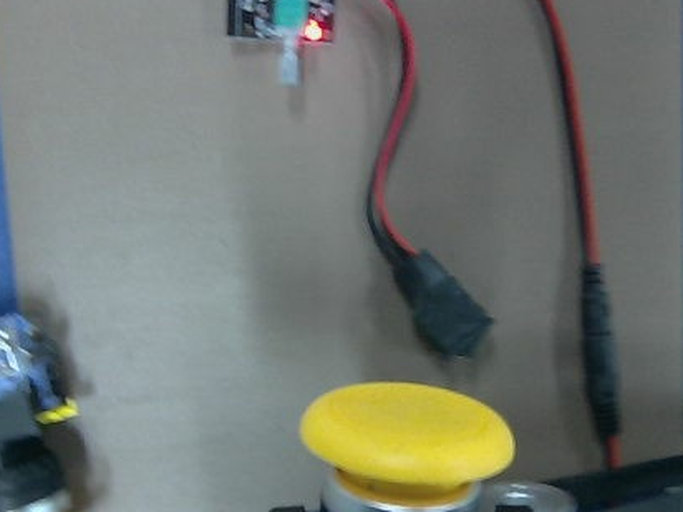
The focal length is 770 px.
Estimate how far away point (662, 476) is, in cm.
23.1
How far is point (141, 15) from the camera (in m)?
0.253
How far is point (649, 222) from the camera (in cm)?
27.1
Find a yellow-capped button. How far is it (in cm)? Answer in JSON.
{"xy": [418, 434], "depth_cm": 13.8}
